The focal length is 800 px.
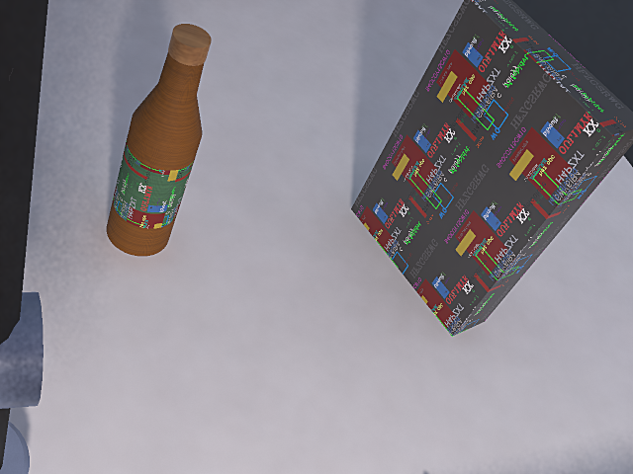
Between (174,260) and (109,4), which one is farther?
(109,4)

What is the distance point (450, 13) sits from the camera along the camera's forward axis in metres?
1.29

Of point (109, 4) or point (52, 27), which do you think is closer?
point (52, 27)

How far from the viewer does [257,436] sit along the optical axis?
26.19 inches

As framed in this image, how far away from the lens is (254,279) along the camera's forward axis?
0.78 m

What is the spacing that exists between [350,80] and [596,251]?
0.39m

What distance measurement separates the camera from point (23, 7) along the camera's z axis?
0.32 m

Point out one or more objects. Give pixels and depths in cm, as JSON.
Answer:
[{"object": "bottle", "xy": [160, 149], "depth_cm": 65.2}]

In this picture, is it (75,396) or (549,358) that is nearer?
(75,396)

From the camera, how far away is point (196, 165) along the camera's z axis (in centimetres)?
85.6

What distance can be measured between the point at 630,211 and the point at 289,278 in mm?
545

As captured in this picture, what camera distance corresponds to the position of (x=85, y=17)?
3.151 ft

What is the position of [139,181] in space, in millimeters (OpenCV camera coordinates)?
(-151, -48, 681)

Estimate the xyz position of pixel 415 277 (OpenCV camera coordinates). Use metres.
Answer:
(0.104, 0.043, 0.837)

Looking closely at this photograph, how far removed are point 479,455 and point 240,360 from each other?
9.25 inches

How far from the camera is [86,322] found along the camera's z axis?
2.238 feet

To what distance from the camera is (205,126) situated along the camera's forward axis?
35.52 inches

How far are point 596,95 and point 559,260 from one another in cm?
34.1
